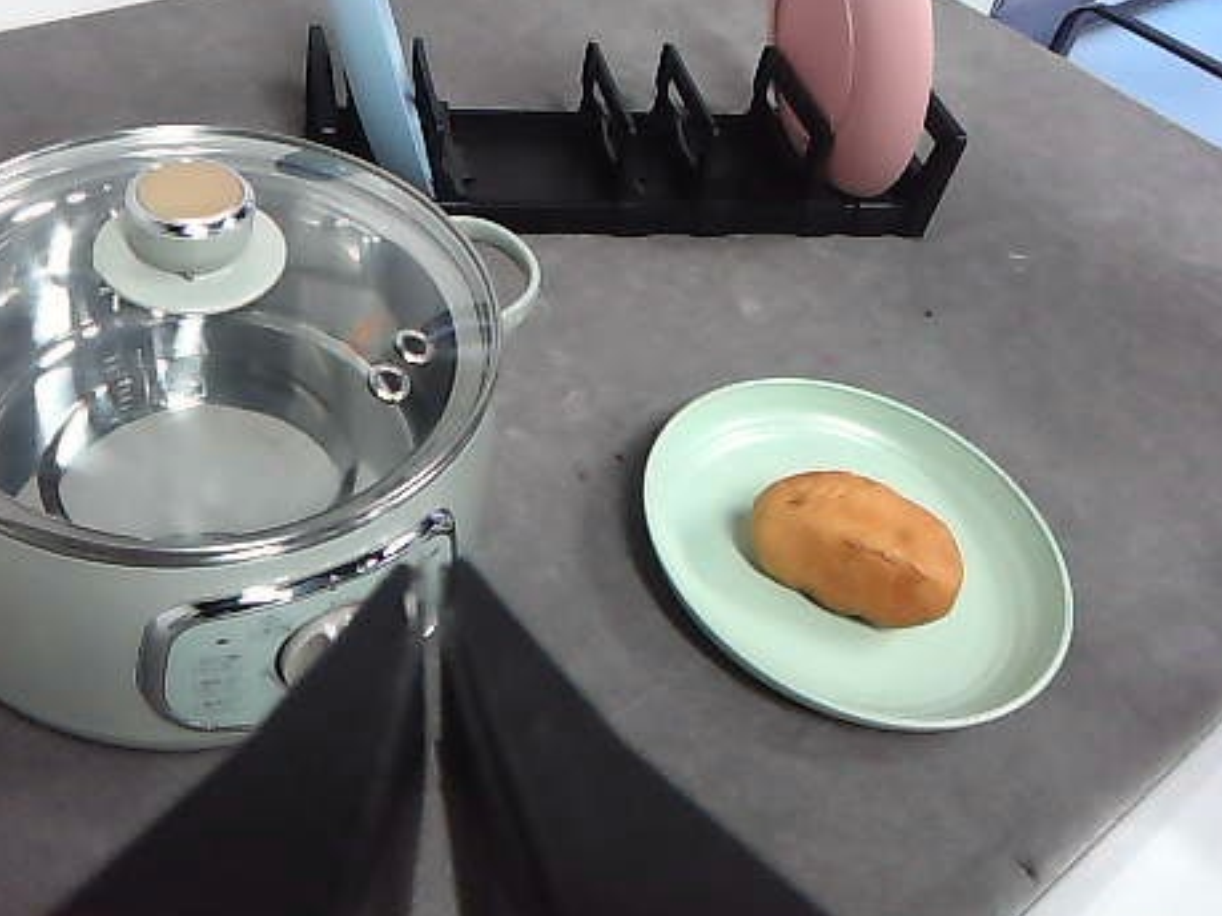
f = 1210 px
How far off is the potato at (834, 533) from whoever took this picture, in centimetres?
55.2 centimetres.
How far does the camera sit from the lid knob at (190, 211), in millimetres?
437 millimetres.
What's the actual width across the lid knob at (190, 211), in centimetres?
4.7 centimetres.
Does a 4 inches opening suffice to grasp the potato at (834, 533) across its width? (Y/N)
Y.
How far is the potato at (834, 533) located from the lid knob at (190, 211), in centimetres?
32.4 centimetres.
